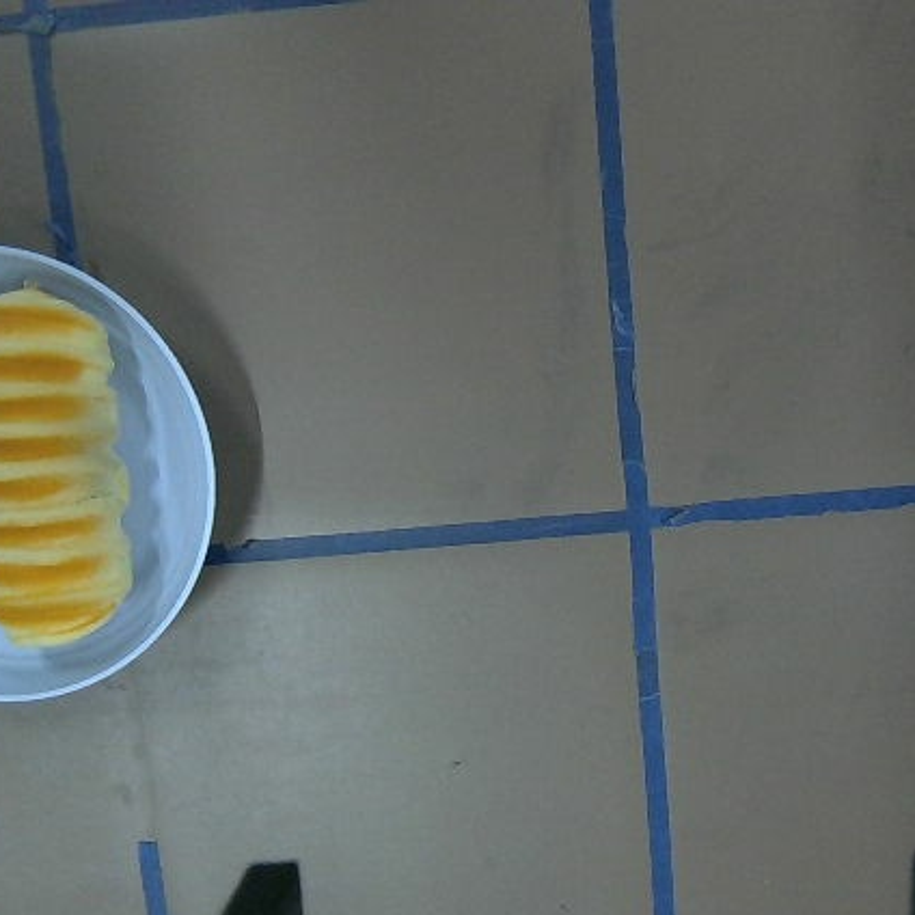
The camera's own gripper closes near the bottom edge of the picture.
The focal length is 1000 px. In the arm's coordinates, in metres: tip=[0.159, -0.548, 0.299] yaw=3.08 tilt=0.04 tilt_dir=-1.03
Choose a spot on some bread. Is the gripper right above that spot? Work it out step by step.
Bread: at (44, 473)
Going straight down, the gripper lands at: (571, 593)
Gap right in the image ≈ -0.218 m
Gap up in the image ≈ 0.062 m
Image right, in the arm's axes = (cos(yaw), sin(yaw)) = (cos(3.08), sin(3.08)) = (-0.998, 0.062)
Image up, in the arm's axes = (-sin(yaw), cos(yaw)) = (-0.062, -0.998)
Move = gap right × image right + gap up × image up = -0.218 × (-0.998, 0.062) + 0.062 × (-0.062, -0.998) = (0.214, -0.075) m
Goal = tip + move = (0.159, -0.548) + (0.214, -0.075) = (0.373, -0.623) m
Length of the move = √(0.214² + (-0.075)²) = 0.227 m
Lined up (within 0.02 m)? 0.227 ≥ 0.02, so no
